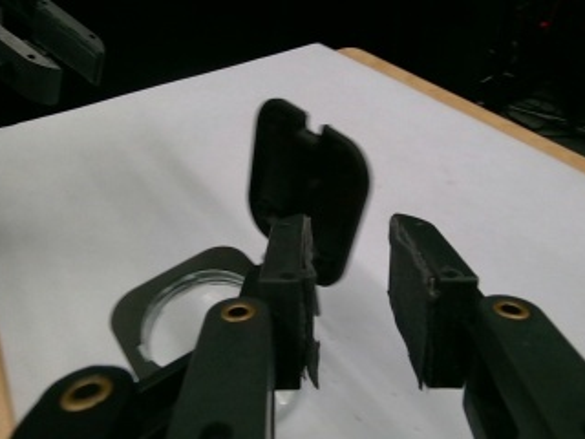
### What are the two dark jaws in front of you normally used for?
Gripping and holding objects

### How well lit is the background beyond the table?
The background beyond the table is very dark, with little detail visible.

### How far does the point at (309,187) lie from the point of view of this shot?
18.0 cm.

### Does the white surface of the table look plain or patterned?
Plain, with no pattern

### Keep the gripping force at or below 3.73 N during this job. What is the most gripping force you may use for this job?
You may use at most 3.73 N of gripping force.

